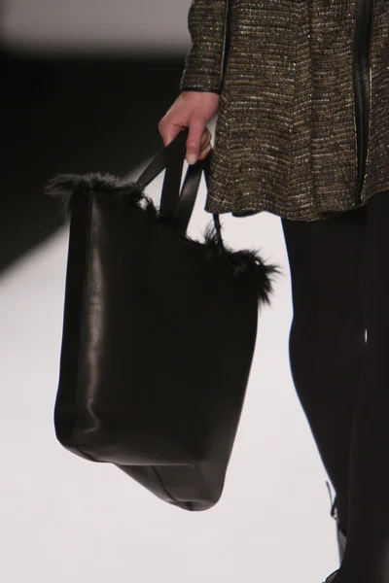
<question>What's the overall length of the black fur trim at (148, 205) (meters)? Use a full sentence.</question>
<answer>Measured end to end, the black fur trim at (148, 205) is approximately 0.33 m.</answer>
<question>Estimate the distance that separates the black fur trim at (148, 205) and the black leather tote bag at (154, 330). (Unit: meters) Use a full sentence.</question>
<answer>As the crow flies, the black fur trim at (148, 205) to the black leather tote bag at (154, 330) is 0.18 m.</answer>
